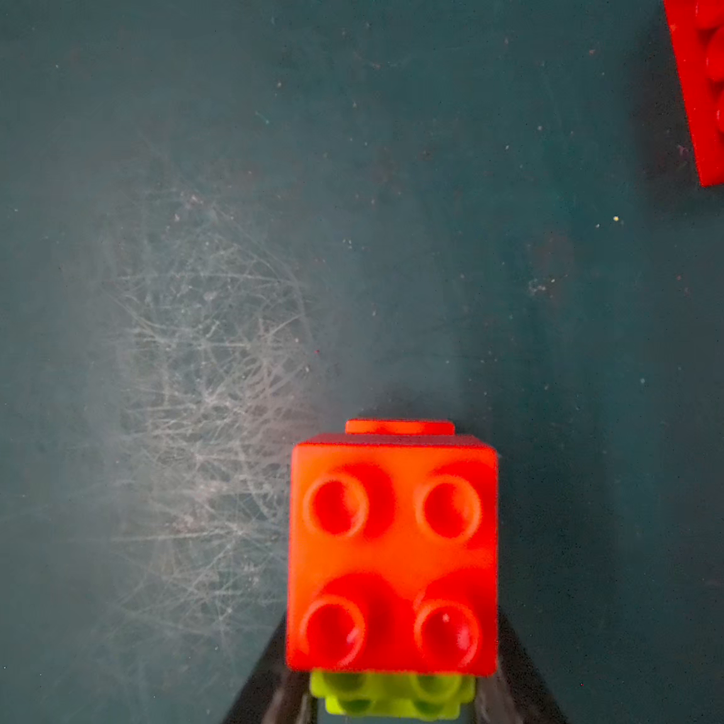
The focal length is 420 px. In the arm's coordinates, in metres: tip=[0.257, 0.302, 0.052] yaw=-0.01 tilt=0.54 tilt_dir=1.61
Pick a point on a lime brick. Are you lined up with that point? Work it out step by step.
Lime brick: at (393, 699)
Spot straight below the gripper: (384, 546)
Gap right in the image ≈ 0.002 m
Gap up in the image ≈ -0.008 m
Image right, in the arm's axes = (cos(yaw), sin(yaw)) = (cos(-0.01), sin(-0.01)) = (1.000, -0.010)
Image up, in the arm's axes = (-sin(yaw), cos(yaw)) = (0.010, 1.000)
Move = gap right × image right + gap up × image up = 0.002 × (1.000, -0.010) + (-0.008) × (0.010, 1.000) = (0.002, -0.008) m
New position = tip + move = (0.257, 0.302) + (0.002, -0.008) = (0.259, 0.294) m
Length of the move = √(0.002² + (-0.008)²) = 0.008 m
Lined up (within 0.02 m)? 0.008 < 0.02, so yes
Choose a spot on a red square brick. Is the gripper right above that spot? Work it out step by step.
Red square brick: at (393, 556)
Spot straight below the gripper: (384, 546)
Gap right in the image ≈ 0.002 m
Gap up in the image ≈ 0.020 m, after correcting for the viewing angle (in raw pixels, the point is below the landing spot)
Image right, in the arm's axes = (cos(yaw), sin(yaw)) = (cos(-0.01), sin(-0.01)) = (1.000, -0.010)
Image up, in the arm's axes = (-sin(yaw), cos(yaw)) = (0.010, 1.000)
Move = gap right × image right + gap up × image up = 0.002 × (1.000, -0.010) + 0.020 × (0.010, 1.000) = (0.002, 0.020) m
New position = tip + move = (0.257, 0.302) + (0.002, 0.020) = (0.259, 0.322) m
Length of the move = √(0.002² + 0.020²) = 0.02010 m
Lined up (within 0.02 m)? 0.02010 ≥ 0.02, so no
